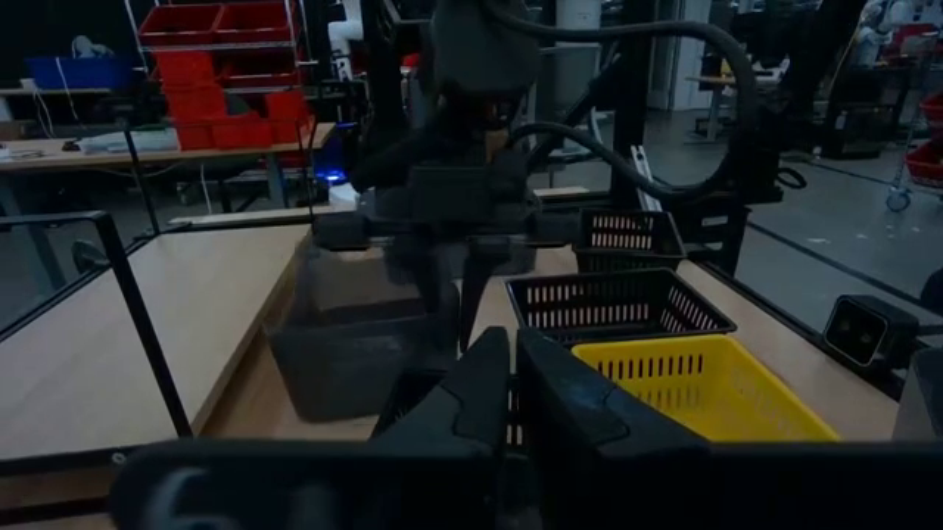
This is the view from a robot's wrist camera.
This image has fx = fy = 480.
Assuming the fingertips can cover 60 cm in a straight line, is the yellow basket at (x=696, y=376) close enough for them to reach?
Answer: yes
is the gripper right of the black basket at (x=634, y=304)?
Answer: no
